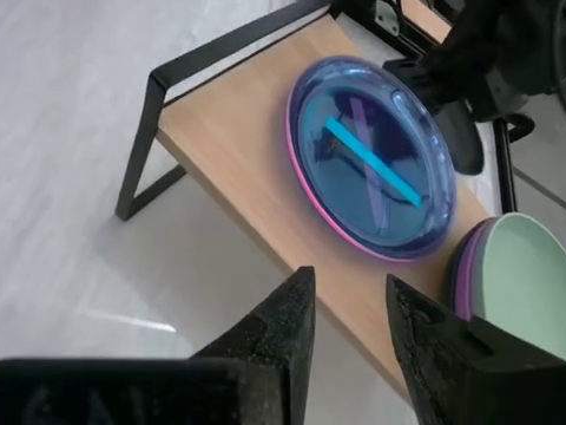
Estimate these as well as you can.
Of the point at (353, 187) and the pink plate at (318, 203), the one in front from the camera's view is the pink plate at (318, 203).
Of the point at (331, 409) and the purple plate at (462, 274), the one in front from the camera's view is the purple plate at (462, 274).
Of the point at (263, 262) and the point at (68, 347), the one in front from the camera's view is the point at (68, 347).
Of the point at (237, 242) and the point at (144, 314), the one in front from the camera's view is the point at (144, 314).
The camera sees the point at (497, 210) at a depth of 0.609 m.
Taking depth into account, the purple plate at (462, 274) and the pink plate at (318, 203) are 0.106 m apart.
